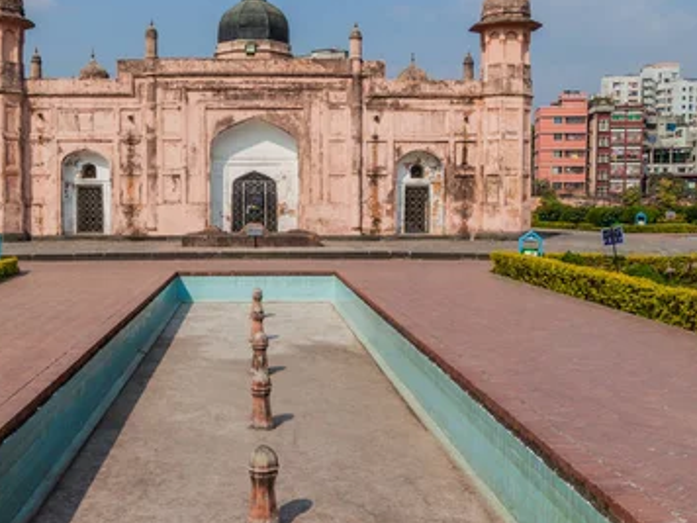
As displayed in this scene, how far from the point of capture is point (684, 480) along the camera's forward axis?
480 centimetres

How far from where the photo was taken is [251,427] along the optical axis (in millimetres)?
7403

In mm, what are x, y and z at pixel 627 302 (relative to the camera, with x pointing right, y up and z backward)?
(3861, -565, -11858)

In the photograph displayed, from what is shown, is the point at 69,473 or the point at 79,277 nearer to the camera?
the point at 69,473

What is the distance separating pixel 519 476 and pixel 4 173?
80.6ft

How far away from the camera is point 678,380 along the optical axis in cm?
752

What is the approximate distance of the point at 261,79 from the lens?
27.8 meters

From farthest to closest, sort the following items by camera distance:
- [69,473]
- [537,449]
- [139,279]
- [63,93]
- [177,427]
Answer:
[63,93], [139,279], [177,427], [69,473], [537,449]

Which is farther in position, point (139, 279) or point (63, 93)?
point (63, 93)

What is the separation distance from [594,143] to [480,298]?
64355mm

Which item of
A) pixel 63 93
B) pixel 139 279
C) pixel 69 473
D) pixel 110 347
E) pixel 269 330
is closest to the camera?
pixel 69 473

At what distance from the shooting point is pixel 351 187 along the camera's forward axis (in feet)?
92.6

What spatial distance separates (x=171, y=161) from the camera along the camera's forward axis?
1088 inches

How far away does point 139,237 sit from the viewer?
1068 inches

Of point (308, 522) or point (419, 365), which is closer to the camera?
point (308, 522)

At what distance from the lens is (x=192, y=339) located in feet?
38.9

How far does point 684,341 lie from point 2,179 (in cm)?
2277

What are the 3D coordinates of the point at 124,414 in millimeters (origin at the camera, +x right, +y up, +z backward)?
(-2162, -1471, -7917)

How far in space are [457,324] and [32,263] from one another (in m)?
12.3

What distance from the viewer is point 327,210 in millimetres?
28218

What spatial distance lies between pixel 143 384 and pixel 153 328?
3.15 metres

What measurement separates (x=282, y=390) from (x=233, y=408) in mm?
873

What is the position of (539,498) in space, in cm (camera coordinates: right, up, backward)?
(115, -143, -517)
